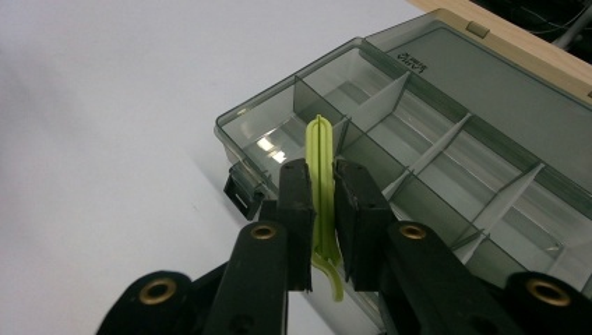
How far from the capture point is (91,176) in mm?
204

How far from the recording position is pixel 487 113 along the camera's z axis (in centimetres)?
24.5

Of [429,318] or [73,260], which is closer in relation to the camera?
[429,318]

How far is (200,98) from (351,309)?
18.8 centimetres

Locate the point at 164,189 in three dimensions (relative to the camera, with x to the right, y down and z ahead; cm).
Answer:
(-8.8, 1.5, 20.2)

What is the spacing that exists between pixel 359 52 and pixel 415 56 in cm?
6.9

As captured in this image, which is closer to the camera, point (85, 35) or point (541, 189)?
point (541, 189)

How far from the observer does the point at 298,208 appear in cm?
7.2

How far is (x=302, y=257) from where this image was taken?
76 millimetres

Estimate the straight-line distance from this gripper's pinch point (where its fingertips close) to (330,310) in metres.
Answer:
0.09

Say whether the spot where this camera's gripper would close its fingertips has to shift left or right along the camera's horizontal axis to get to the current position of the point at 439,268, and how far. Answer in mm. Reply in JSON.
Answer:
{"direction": "right", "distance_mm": 19}

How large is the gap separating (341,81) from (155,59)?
0.16m

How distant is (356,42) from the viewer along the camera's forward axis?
8.96 inches

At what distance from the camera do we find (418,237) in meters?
0.07

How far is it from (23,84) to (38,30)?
2.82 inches

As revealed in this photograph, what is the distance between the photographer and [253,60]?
270mm

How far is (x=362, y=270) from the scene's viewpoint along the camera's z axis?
0.251ft

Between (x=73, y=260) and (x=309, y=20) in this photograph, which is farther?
(x=309, y=20)

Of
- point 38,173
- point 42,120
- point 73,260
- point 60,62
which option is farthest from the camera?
point 60,62

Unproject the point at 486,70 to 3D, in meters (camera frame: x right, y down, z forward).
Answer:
(0.172, -0.087, 0.271)

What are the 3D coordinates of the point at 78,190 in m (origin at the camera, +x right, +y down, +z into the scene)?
(-0.143, 0.016, 0.198)

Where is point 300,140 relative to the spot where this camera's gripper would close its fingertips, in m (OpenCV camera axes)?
(-0.005, -0.026, 0.113)

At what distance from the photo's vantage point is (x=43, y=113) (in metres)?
0.23

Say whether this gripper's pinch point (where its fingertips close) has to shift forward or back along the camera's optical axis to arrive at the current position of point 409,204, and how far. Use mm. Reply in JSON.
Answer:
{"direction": "forward", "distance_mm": 74}

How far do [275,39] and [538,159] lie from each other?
0.23 metres

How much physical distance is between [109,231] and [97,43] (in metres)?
0.19

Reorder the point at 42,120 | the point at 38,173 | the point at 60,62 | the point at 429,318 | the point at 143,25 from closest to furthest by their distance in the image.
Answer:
the point at 429,318 < the point at 38,173 < the point at 42,120 < the point at 60,62 < the point at 143,25
